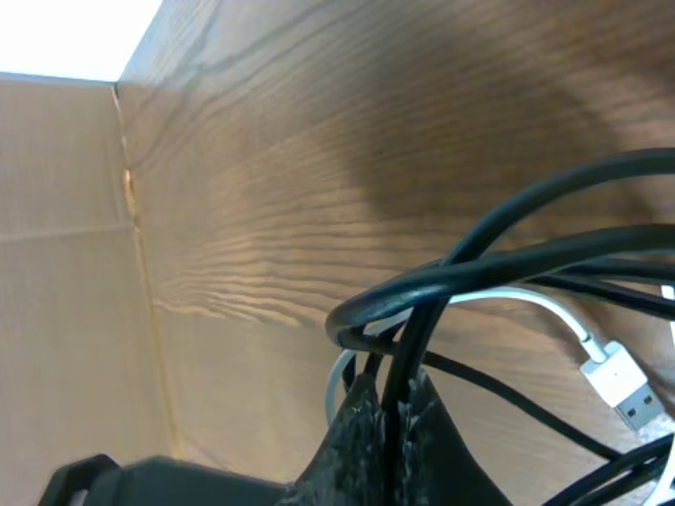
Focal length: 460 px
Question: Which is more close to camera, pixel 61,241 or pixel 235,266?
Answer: pixel 235,266

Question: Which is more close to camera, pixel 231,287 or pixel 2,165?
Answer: pixel 231,287

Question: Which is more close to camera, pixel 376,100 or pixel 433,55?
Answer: pixel 433,55

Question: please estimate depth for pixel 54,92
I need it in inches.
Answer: ~26.7 inches

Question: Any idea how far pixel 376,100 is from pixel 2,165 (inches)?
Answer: ~23.8 inches

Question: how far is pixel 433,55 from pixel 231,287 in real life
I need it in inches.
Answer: ~12.5 inches

